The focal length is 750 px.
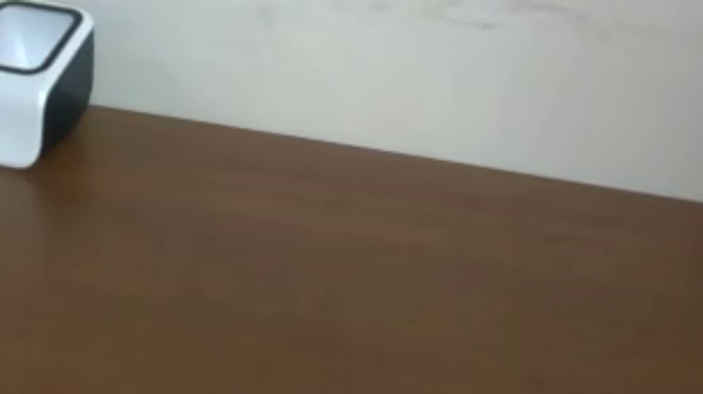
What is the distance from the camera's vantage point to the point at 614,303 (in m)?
0.488

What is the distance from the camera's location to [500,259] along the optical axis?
51.1cm

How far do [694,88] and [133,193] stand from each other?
1.391 ft

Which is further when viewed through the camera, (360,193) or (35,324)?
(360,193)

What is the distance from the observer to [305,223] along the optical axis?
0.508 metres

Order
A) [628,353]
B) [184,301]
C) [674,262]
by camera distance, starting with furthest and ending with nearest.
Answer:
[674,262] → [628,353] → [184,301]

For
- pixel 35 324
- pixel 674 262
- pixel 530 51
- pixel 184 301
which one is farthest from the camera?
pixel 530 51

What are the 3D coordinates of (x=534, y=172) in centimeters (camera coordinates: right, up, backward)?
(14.5, 1.9, -64.3)

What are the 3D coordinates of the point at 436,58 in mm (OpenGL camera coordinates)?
(63, 108, -599)

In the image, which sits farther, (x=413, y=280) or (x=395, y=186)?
(x=395, y=186)

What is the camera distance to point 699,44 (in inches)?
23.33

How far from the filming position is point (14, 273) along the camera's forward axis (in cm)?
39.6

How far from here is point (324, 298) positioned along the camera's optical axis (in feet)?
1.417

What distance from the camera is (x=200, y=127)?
2.032 feet

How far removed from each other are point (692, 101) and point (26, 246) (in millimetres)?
496

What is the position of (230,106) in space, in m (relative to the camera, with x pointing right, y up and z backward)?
(-0.103, 0.076, -0.621)

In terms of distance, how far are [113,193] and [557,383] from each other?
11.80 inches

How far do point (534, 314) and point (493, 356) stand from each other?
0.180 feet

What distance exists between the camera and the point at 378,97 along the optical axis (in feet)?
2.020

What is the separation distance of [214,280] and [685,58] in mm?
394

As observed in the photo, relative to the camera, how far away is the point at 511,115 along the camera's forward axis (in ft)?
2.037

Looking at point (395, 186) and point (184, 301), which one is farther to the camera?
point (395, 186)

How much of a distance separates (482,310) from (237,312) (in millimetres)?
146
